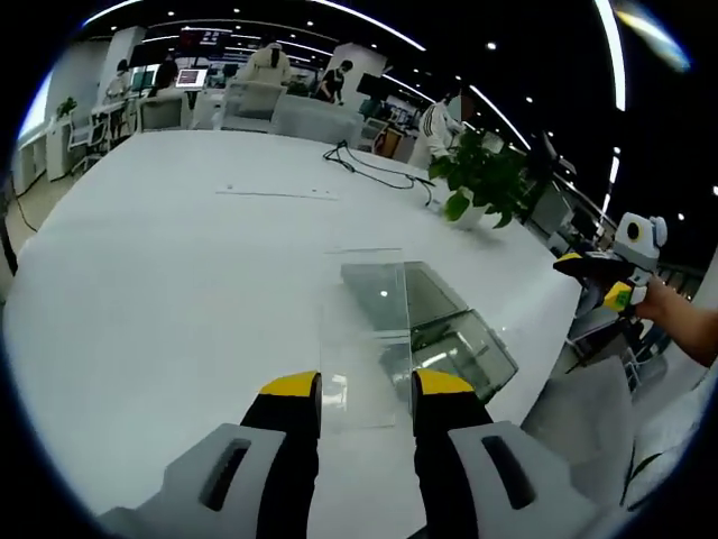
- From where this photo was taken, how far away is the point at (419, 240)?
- 524 mm
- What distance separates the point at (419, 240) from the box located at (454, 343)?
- 271 mm
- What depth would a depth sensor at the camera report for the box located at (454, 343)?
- 314 mm
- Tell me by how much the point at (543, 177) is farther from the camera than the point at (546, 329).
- 1095 mm
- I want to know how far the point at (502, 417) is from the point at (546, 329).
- 368 mm
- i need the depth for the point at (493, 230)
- 928 mm
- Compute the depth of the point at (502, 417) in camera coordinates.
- 233 mm
